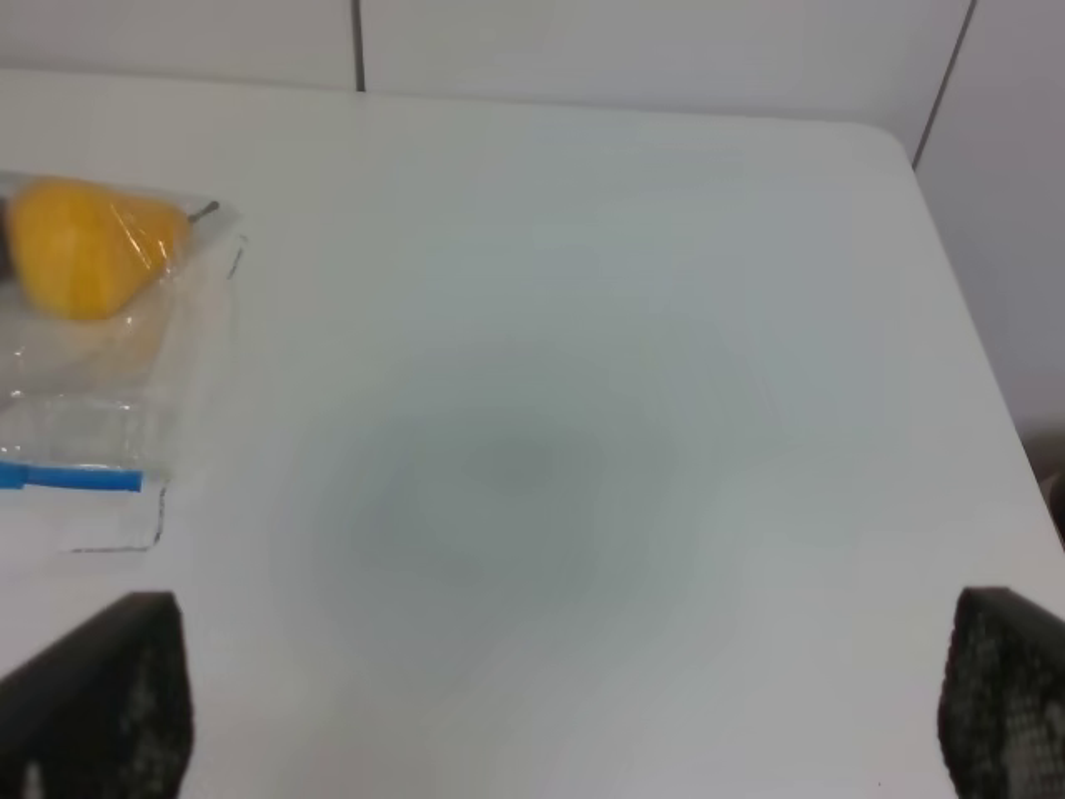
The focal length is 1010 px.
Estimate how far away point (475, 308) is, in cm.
56.1
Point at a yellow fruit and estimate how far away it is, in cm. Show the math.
Position in the image: (75, 248)
Edges: (78, 321), (108, 187)
Size in the image = √((108 − 78)² + (321 − 187)²) = 137 px
Physical size ≈ 7.2 cm
Distance from the camera = focal length × physical size / size in the image = 1010 × 7.2 / 137 = 53.1 cm
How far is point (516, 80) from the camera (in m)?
0.72
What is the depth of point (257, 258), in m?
0.57
